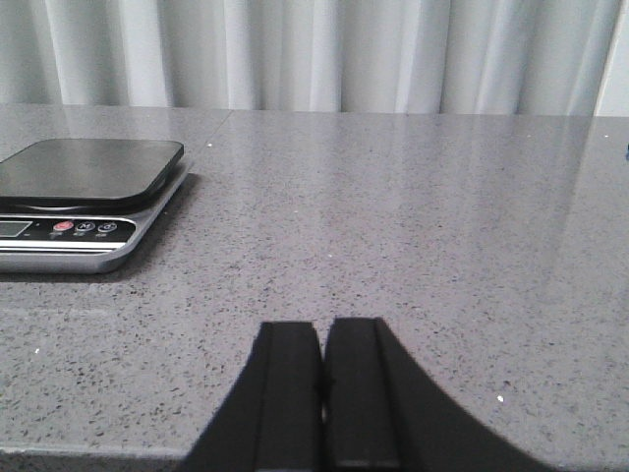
The depth at the spot at pixel (505,419) is 21 centimeters.
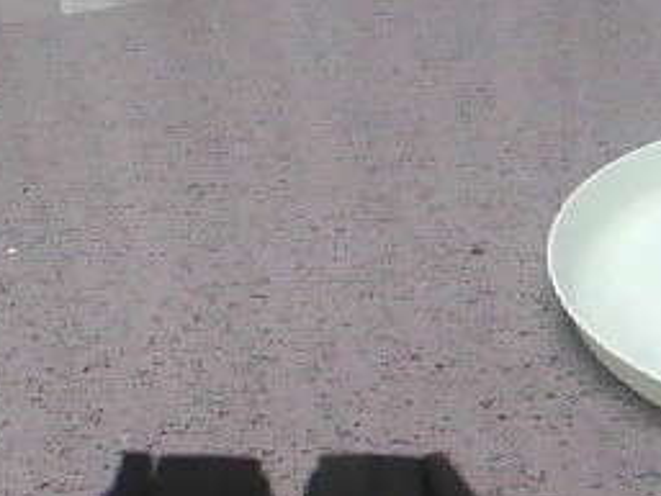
The depth at the spot at pixel (466,8) is 68 centimeters.
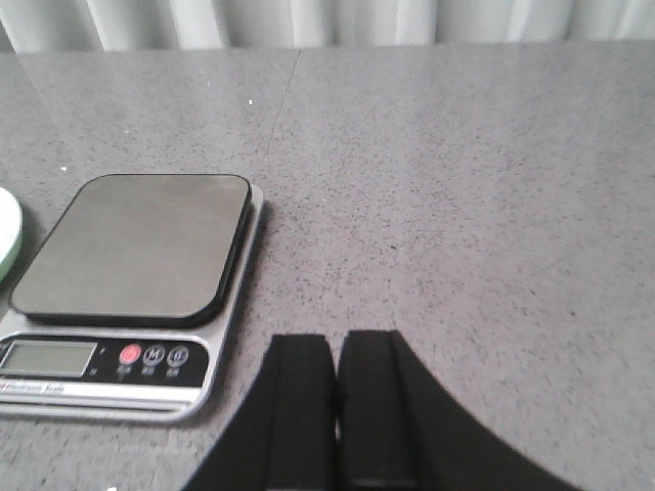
The depth at the spot at pixel (530,27) is 62 centimeters.
